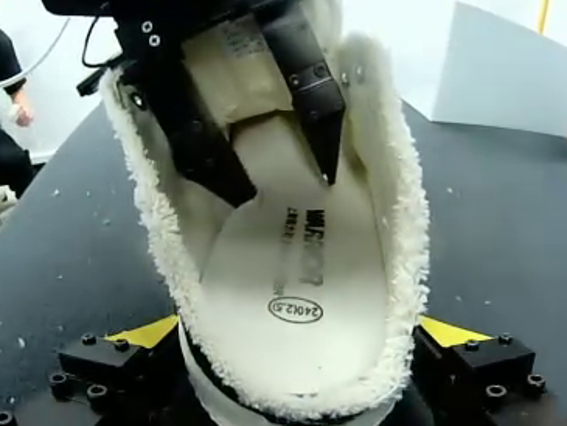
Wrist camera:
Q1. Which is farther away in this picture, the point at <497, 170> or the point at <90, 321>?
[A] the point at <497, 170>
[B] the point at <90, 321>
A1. [A]

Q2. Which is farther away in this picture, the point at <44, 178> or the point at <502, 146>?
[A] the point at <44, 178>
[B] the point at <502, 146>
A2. [B]

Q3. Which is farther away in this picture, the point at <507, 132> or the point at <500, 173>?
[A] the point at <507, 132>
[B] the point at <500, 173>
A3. [A]

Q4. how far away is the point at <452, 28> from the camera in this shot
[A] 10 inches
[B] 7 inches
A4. [A]

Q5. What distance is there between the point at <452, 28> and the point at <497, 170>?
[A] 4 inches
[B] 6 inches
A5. [B]

